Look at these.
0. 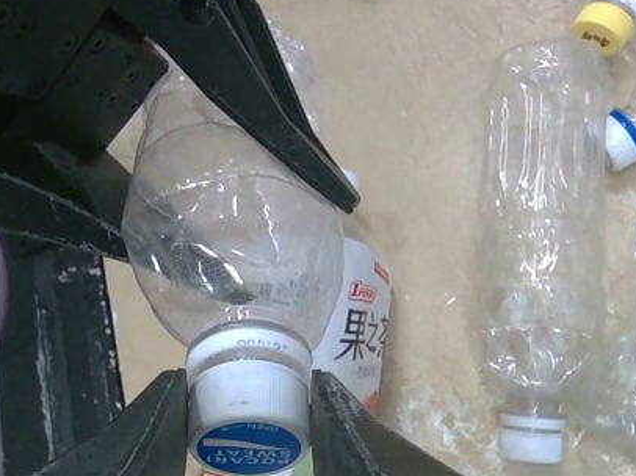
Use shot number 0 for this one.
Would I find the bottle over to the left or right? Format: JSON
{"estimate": "right"}
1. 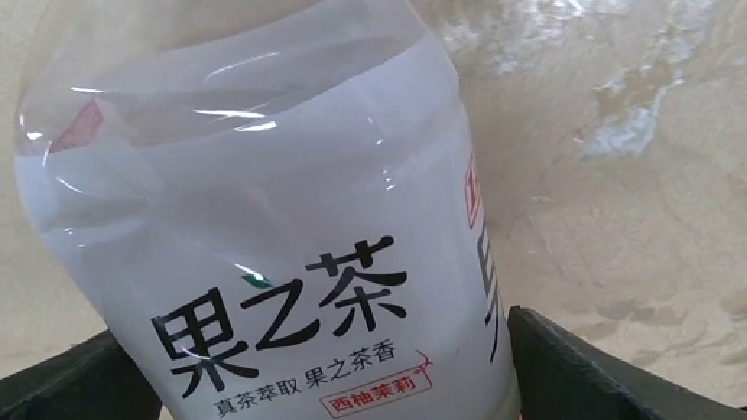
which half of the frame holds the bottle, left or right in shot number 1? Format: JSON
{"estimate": "left"}
